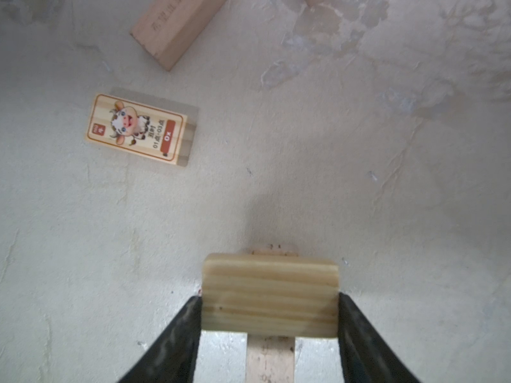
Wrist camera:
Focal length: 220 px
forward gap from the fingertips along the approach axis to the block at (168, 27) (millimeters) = 95
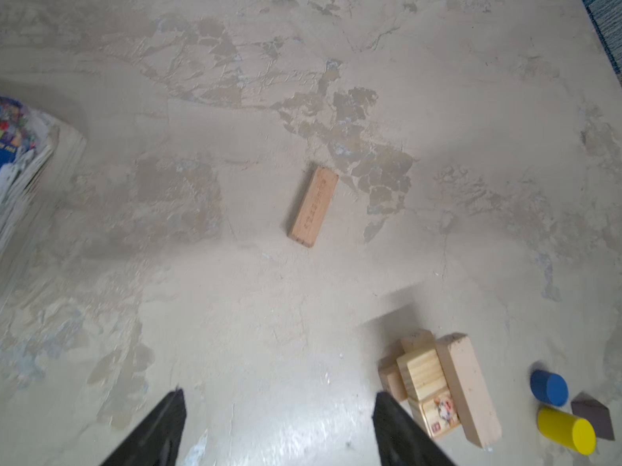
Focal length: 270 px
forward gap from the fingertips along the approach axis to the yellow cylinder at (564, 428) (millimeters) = 89
